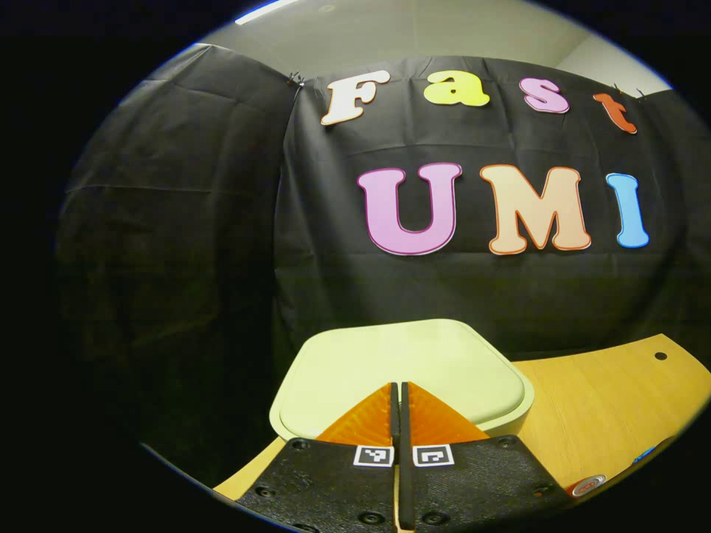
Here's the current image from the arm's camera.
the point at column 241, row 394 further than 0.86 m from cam No
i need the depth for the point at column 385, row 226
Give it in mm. Around 644 mm
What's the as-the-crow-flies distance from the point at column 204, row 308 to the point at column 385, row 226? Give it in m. Around 0.569 m
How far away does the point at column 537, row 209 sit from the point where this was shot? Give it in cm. Around 46.7 cm
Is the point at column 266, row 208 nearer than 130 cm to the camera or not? Yes
